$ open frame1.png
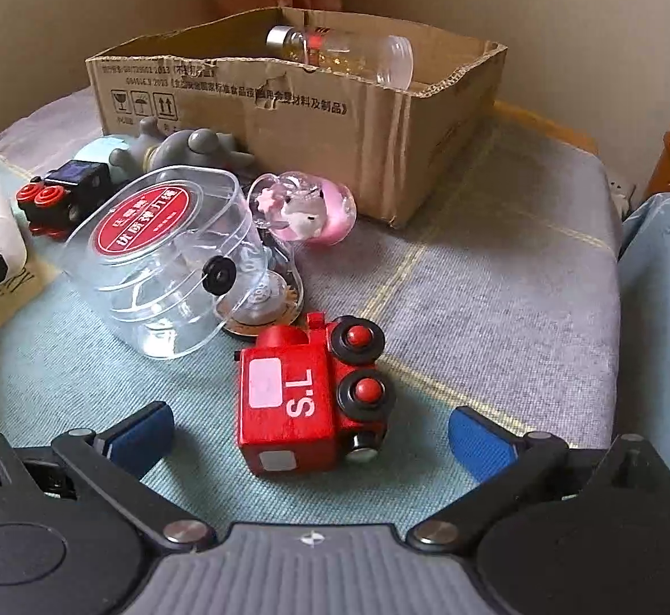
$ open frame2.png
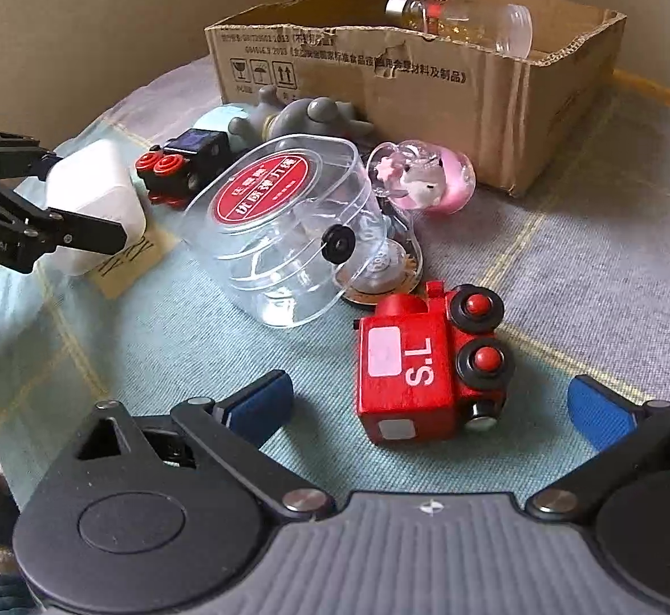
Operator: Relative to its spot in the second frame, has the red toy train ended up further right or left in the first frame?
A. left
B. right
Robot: A.
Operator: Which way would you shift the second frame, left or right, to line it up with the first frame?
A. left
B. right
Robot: A.
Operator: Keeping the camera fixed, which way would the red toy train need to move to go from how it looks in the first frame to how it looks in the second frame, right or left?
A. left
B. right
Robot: B.
